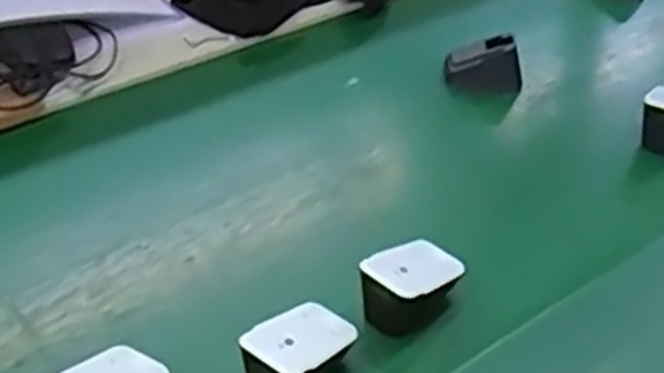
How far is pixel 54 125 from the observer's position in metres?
0.745

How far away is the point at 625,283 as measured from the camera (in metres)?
0.604

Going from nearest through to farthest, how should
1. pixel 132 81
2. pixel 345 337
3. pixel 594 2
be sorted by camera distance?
1. pixel 345 337
2. pixel 132 81
3. pixel 594 2

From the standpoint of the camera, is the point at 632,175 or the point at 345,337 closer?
the point at 345,337

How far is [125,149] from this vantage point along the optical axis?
703 millimetres

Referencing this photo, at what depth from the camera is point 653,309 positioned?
23.37 inches

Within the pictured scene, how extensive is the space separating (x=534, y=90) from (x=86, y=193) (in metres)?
0.457

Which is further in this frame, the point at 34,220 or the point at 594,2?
the point at 594,2

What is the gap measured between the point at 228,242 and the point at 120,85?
0.185 meters

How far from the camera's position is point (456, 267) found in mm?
581

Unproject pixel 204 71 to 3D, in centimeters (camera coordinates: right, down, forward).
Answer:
(-11.2, -10.1, 80.6)

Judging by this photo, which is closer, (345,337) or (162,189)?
(345,337)

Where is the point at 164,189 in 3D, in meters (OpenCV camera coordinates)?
(-0.127, 0.003, 0.695)

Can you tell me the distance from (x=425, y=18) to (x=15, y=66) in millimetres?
391

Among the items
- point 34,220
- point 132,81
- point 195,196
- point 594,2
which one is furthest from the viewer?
point 594,2

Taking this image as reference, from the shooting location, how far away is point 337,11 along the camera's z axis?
87.7 cm

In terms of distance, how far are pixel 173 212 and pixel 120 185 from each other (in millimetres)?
44

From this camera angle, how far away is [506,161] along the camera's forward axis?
0.874 meters

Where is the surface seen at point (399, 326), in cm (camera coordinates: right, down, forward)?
(4.3, 9.0, 57.3)

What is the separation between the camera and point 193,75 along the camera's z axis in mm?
804

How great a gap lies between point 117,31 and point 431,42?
29.7cm

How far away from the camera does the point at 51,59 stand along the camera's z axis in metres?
0.760

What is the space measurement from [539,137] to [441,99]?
0.108 metres
